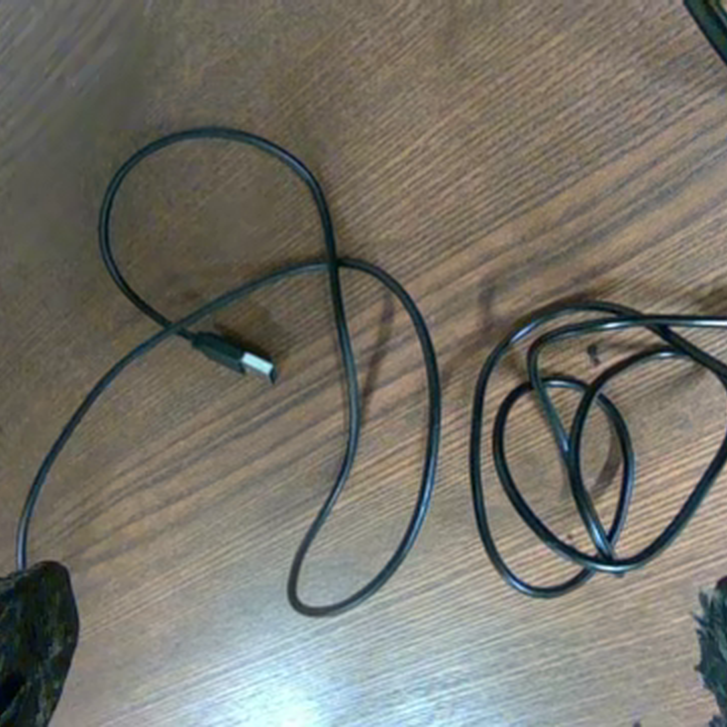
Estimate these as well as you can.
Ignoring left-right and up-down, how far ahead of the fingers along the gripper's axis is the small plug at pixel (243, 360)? The small plug at pixel (243, 360): 15.6 centimeters.
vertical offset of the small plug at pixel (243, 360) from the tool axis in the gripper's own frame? The gripper should go 3.2 centimeters down.
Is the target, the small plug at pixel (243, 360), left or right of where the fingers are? Left, that's it.
